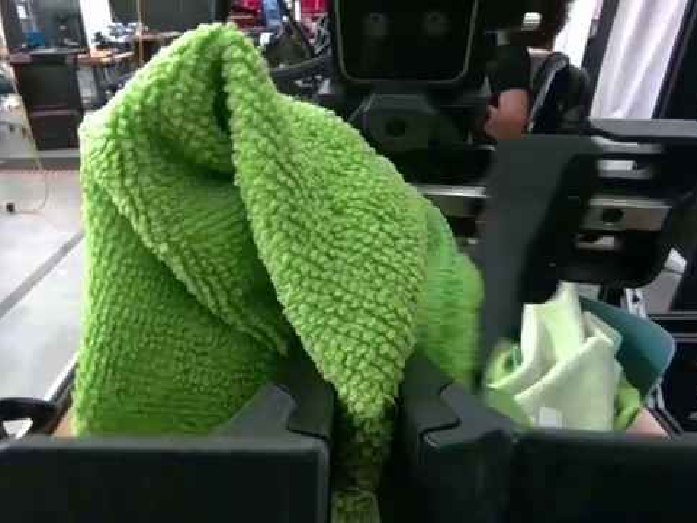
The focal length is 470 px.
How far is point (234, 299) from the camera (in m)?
0.097
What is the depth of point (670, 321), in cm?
69.3
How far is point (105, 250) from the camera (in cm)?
9.4
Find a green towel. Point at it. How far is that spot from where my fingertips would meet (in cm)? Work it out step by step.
Where the fingertips would meet: pixel (347, 348), depth ≈ 11.0 cm
Green towel: pixel (266, 241), depth ≈ 8.5 cm
Forward = object depth - fingertip depth = 8.5 - 11.0 = -2.5 cm
Right of the fingertips ≈ -1.7 cm
Down from the fingertips ≈ -2.3 cm
Distance = √(forward² + right² + down²) = √((-2.5)² + (-1.7)² + (-2.3)²) = 3.8 cm
